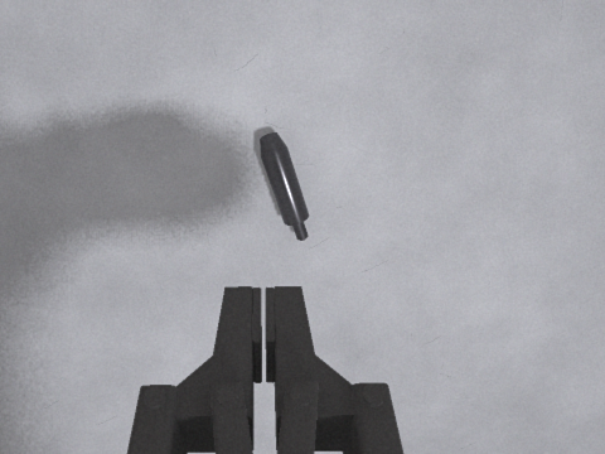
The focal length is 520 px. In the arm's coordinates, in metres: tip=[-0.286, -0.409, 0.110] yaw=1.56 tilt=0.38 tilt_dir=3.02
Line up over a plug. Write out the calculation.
Plug: pixel (284, 183)
Going straight down, the gripper lands at: (252, 171)
Error right in the image ≈ 0.014 m
Error up in the image ≈ -0.002 m
Image right, in the arm's axes = (cos(yaw), sin(yaw)) = (cos(1.56), sin(1.56)) = (0.011, 1.000)
Image up, in the arm's axes = (-sin(yaw), cos(yaw)) = (-1.000, 0.011)
Move = error right × image right + error up × image up = 0.014 × (0.011, 1.000) + (-0.002) × (-1.000, 0.011) = (0.002, 0.014) m
New position = tip + move = (-0.286, -0.409) + (0.002, 0.014) = (-0.284, -0.395) m
Distance to move = √(0.002² + 0.014²) = 0.014 m
Lined up to begin with (within 0.02 m)? 0.014 < 0.02, so yes
